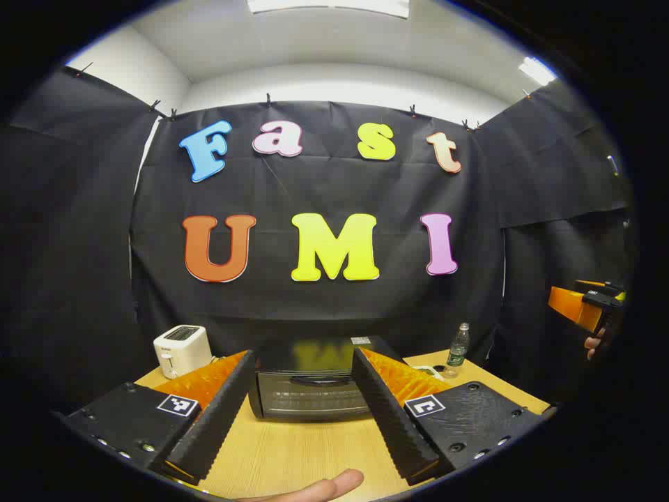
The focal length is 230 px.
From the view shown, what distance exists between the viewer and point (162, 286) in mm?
679

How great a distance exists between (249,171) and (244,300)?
593 mm

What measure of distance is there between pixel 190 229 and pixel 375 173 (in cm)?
82.3

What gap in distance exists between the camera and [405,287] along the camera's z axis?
83.1 centimetres

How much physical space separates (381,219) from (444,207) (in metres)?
0.310

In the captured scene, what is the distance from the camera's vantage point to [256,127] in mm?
852

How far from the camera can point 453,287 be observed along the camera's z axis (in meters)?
0.860

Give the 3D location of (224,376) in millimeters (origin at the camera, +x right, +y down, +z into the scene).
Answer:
(-56, 76, 90)

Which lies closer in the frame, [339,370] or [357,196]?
[339,370]

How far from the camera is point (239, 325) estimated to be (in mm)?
729

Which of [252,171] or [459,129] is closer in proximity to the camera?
[252,171]

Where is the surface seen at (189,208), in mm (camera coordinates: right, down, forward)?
(-586, -207, 760)

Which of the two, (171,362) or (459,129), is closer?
(171,362)

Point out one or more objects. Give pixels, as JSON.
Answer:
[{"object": "table", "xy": [297, 453]}]

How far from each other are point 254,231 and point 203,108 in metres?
0.939

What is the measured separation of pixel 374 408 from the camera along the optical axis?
0.278 feet

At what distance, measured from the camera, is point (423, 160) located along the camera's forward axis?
0.924 metres

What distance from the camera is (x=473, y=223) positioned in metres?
0.902
